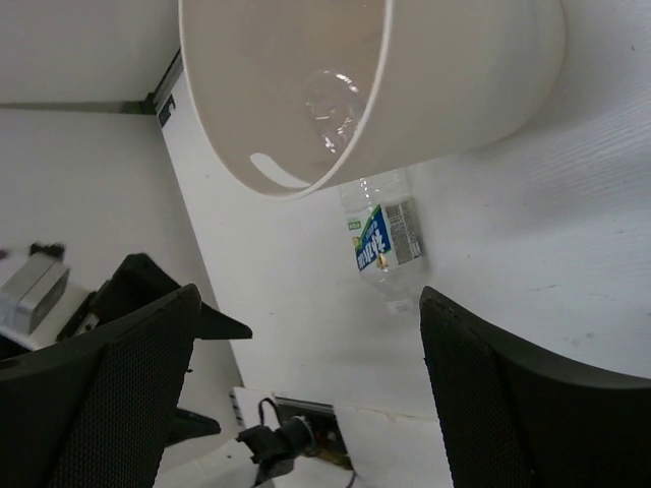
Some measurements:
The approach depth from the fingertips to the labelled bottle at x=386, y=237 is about 0.20 m.
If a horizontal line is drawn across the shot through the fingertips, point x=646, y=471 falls below it.
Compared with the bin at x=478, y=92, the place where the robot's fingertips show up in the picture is lower.
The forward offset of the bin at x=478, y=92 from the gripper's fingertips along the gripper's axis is 0.14 m.
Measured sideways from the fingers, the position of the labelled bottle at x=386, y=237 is 0.07 m to the right.
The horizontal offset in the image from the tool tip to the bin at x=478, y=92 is 0.10 m to the right.
